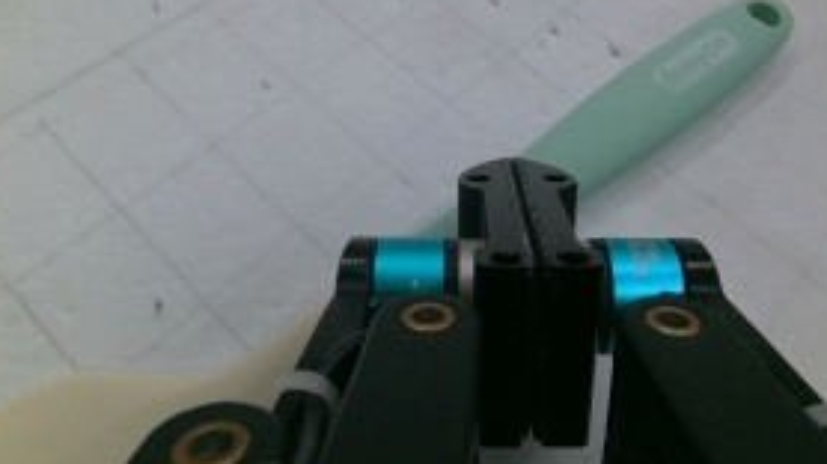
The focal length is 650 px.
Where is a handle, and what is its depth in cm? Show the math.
Location: (673, 87)
Endpoints: (638, 59), (687, 127)
Apparent size = √((687 - 638)² + (127 - 59)²) = 84 px
True size ≈ 1.8 cm
Depth = focal length · true size / apparent size = 650 · 1.8 / 84 = 13.9 cm
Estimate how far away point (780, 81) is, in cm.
14.6
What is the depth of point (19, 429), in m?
0.09
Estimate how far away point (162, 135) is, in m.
0.12
